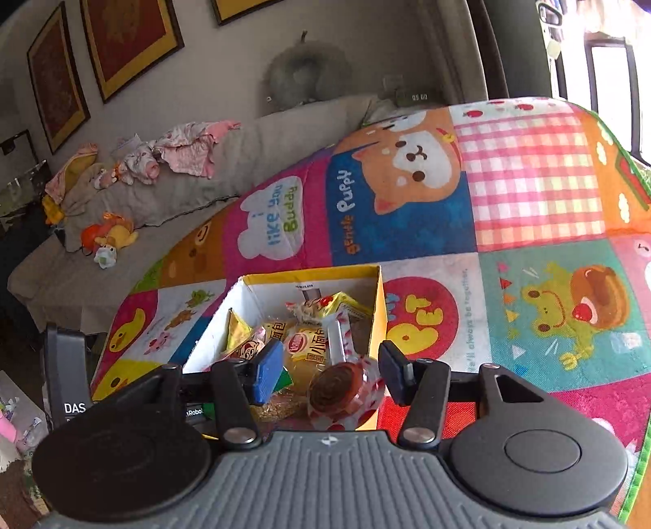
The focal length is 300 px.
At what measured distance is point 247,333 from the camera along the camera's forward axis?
296 millimetres

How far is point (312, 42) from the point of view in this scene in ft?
3.032

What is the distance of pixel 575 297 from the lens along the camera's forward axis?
26.0cm

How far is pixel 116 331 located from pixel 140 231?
3.109ft

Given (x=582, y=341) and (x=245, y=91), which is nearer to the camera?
(x=582, y=341)

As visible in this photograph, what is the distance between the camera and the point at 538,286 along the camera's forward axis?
0.966ft

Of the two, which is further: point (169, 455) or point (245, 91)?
point (245, 91)

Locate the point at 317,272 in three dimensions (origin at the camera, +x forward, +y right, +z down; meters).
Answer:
(0.313, -0.014, -0.002)

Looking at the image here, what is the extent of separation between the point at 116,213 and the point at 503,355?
72.14 inches

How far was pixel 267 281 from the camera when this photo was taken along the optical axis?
33.3 cm

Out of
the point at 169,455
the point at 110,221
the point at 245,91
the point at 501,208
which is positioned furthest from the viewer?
the point at 110,221

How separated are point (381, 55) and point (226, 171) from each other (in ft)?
2.519

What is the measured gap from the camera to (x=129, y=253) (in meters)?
1.111

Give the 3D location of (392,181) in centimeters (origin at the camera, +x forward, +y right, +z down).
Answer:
(39.3, 8.3, -12.6)

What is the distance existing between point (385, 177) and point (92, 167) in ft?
6.498

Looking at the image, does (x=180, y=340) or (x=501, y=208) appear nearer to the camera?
(x=501, y=208)

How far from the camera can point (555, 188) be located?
312mm

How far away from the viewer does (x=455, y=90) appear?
2.106ft

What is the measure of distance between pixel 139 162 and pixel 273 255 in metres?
1.104

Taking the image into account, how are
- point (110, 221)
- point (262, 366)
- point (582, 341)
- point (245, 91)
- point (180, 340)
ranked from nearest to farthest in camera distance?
point (262, 366), point (582, 341), point (180, 340), point (245, 91), point (110, 221)

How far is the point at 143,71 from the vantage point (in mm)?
1093

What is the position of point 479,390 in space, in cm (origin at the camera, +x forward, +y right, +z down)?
(7.8, 4.4, 3.4)

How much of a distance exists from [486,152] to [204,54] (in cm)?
134.7
